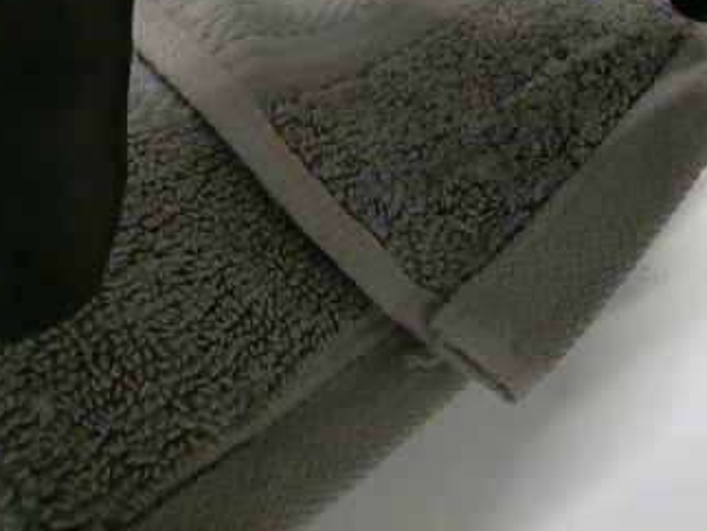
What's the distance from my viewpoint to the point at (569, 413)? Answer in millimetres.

294 millimetres

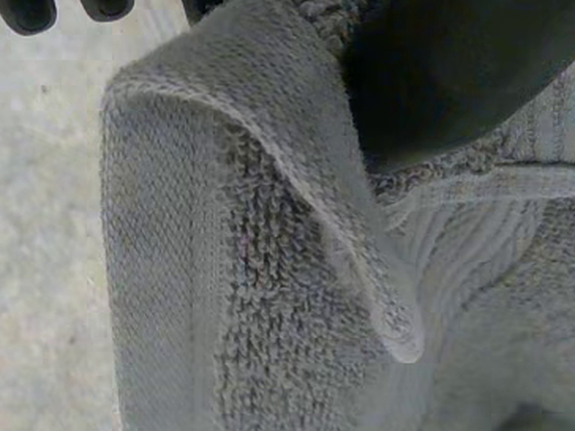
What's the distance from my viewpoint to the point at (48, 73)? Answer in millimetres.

559 millimetres

